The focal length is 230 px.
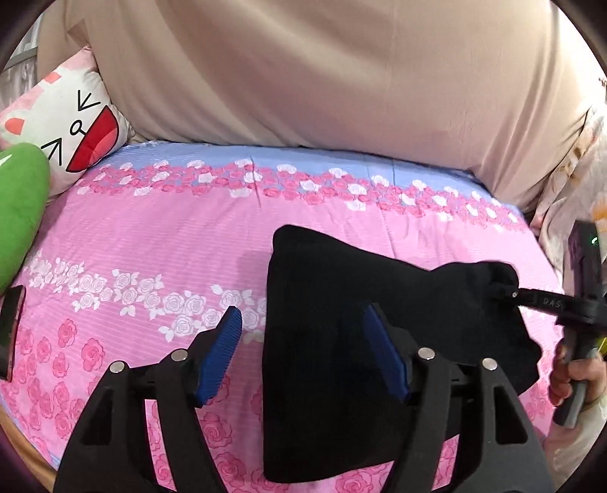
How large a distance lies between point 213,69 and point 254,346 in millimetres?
475

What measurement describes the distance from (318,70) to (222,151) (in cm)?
28.1

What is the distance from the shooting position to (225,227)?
0.308 metres

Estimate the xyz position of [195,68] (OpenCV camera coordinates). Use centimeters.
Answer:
(-21.3, -35.9, 33.2)

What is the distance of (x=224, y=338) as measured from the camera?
0.094 meters

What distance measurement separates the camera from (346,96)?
0.358 metres

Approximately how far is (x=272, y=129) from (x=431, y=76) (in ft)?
1.146

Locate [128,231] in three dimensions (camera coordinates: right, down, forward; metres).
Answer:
(-0.259, -0.023, 0.279)

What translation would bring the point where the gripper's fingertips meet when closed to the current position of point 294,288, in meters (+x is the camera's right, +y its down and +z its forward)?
(-0.005, 0.001, 0.066)

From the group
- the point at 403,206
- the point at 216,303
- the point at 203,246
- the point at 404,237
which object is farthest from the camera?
the point at 403,206

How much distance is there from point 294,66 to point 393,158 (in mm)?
324

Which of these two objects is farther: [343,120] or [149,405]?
[343,120]

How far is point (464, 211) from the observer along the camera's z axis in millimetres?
435

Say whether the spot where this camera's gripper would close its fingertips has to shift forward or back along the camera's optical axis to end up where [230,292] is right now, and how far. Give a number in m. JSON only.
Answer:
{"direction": "forward", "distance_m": 0.108}

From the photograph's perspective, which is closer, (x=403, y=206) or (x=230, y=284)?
(x=230, y=284)

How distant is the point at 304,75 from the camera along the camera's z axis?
0.330m

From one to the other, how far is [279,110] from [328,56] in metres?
0.152

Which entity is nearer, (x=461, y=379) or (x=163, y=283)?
(x=461, y=379)

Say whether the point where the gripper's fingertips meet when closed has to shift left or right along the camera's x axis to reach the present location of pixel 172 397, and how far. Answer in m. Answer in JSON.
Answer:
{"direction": "left", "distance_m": 0.039}

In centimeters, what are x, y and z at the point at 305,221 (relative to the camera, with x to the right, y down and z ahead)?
(0.6, -3.7, 33.8)

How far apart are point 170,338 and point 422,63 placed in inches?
21.46

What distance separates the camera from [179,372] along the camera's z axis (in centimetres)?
6.3

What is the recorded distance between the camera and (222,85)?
367mm

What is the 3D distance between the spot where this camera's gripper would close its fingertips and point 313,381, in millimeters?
63

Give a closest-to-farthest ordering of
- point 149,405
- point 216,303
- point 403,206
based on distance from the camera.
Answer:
1. point 149,405
2. point 216,303
3. point 403,206

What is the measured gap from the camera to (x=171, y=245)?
10.75 inches

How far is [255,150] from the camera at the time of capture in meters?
0.498
